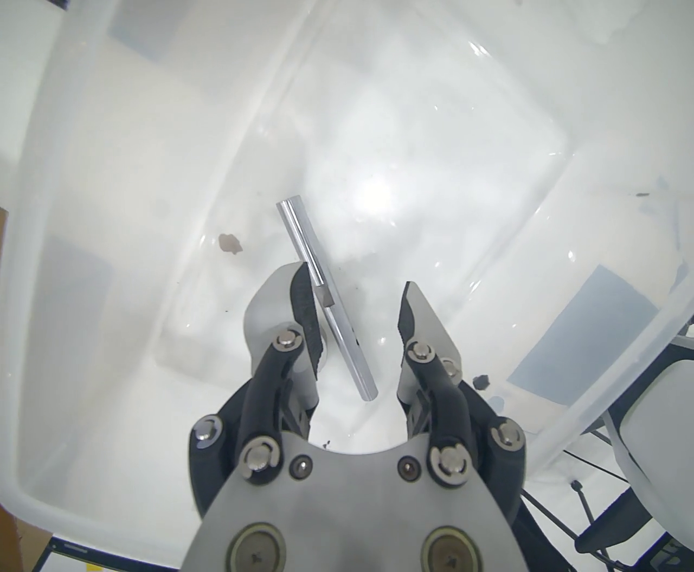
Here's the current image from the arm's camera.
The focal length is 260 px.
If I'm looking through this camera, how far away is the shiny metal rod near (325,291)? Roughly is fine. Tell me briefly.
The distance between the lens and the shiny metal rod near (325,291) is 17 cm.
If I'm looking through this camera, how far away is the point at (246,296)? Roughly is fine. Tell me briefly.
The distance between the lens and the point at (246,296) is 17 cm.
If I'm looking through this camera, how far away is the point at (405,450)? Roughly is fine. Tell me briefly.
The distance between the lens and the point at (405,450) is 6 cm.
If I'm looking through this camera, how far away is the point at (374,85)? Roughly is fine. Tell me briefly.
The distance between the lens and the point at (374,85) is 13 cm.
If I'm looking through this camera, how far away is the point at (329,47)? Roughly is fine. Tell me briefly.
The distance between the lens and the point at (329,47) is 13 cm.
